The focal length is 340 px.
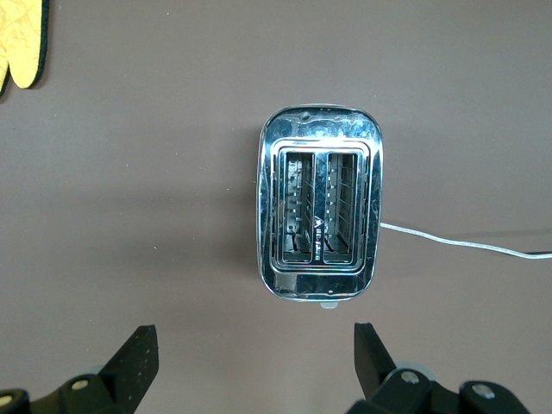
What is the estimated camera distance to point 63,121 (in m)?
0.57

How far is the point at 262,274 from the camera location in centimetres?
43.2

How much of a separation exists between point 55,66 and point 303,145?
0.47 m

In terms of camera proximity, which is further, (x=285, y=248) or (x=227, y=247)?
(x=227, y=247)

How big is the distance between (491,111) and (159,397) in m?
0.81

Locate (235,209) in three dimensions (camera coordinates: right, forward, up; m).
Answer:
(-0.077, 0.597, -0.001)

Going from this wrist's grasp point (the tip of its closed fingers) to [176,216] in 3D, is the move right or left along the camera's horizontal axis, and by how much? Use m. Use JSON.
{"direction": "left", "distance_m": 0.172}

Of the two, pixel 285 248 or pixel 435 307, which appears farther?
pixel 435 307

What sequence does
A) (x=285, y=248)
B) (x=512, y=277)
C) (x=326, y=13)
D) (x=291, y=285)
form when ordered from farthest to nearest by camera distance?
1. (x=512, y=277)
2. (x=326, y=13)
3. (x=285, y=248)
4. (x=291, y=285)

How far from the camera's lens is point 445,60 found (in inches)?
21.86

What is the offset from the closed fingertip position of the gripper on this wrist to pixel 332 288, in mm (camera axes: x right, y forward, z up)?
(81, 265, -43)

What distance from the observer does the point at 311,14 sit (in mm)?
546

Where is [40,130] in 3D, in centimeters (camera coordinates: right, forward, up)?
(-41.4, 57.7, 13.6)

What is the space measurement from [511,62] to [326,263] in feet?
1.55

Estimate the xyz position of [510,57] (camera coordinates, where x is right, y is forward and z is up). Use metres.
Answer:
(0.388, 0.553, 0.253)

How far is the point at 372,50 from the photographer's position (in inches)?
21.81

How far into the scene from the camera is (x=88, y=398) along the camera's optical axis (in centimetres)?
9.8

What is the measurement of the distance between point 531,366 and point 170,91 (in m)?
0.84

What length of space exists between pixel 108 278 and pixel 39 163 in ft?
0.78

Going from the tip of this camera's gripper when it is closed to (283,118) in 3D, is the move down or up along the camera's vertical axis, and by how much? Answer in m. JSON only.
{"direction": "up", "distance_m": 0.167}

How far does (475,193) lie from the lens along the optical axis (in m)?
0.59

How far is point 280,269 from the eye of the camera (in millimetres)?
428

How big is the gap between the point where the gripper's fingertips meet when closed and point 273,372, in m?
0.55

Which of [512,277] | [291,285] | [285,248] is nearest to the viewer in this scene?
[291,285]

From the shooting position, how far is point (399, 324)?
62.7 centimetres

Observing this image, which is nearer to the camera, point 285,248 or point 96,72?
point 285,248

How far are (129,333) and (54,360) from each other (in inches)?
6.38
